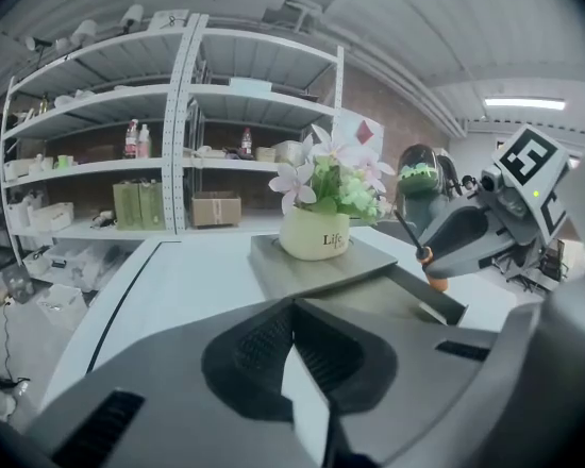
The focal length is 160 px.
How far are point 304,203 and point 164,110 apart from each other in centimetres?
131.3

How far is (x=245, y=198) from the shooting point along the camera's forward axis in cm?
143.4

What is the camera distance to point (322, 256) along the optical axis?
24.9 centimetres

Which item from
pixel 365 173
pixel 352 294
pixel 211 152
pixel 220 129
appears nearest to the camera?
pixel 365 173

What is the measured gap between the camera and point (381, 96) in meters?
1.44

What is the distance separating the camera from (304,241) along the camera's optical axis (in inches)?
9.53

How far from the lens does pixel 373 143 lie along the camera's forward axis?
105.8cm

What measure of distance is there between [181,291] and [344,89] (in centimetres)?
209.4

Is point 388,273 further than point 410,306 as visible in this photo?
Yes

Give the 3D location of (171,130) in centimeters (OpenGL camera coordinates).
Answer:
(-61.9, 52.4, -60.0)

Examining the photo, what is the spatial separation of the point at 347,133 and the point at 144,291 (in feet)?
4.18

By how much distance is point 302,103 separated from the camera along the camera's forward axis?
0.76m

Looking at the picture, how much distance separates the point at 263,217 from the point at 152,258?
0.97 metres

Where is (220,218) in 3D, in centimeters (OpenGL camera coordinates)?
(-41.6, 8.6, -87.6)

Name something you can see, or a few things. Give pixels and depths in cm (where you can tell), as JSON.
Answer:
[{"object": "container", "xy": [361, 270], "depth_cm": 23.0}, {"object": "screwdriver", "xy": [411, 230]}]

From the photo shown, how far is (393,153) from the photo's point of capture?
177.2 cm

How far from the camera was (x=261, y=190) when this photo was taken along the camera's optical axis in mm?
1459

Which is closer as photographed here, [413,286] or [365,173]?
[365,173]
